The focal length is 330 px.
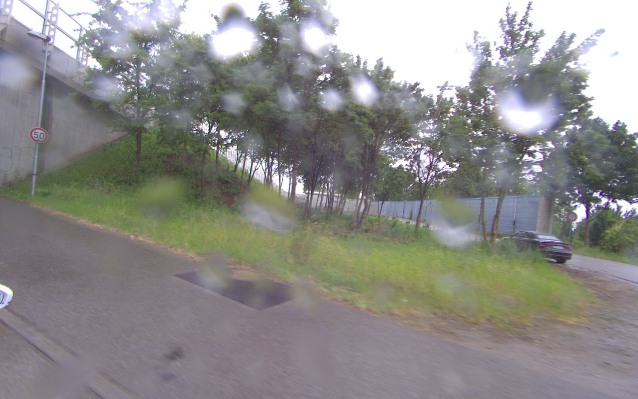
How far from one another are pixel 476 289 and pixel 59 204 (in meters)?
13.4

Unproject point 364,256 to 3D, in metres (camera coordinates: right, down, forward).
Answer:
(1.04, 1.11, 7.87)

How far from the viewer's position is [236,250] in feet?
22.8

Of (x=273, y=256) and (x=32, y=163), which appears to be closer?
(x=273, y=256)

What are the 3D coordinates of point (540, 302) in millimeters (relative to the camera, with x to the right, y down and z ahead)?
(4258, 1742, 6352)

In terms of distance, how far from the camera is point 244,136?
1581cm

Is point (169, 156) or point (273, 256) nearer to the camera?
point (273, 256)

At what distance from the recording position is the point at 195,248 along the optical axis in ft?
23.8

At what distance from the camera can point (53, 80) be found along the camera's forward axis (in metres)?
19.2

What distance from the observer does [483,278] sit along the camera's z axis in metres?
6.50

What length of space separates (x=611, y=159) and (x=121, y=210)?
31.3 meters

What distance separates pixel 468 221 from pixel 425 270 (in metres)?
43.5

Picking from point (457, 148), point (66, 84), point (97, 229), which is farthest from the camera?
point (66, 84)

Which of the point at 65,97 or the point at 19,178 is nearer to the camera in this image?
the point at 19,178

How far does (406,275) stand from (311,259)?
2016mm

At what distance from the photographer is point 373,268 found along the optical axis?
6662 mm

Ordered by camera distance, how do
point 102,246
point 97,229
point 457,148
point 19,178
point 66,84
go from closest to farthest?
point 102,246 → point 97,229 → point 457,148 → point 19,178 → point 66,84

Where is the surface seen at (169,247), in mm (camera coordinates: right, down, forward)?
(-3373, 838, 7349)

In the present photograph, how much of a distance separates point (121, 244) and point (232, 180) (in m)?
21.8

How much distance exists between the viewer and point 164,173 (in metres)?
21.8

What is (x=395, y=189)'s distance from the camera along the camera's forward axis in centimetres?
4517

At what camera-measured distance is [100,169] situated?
2027 centimetres

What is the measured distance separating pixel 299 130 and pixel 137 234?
5676 millimetres
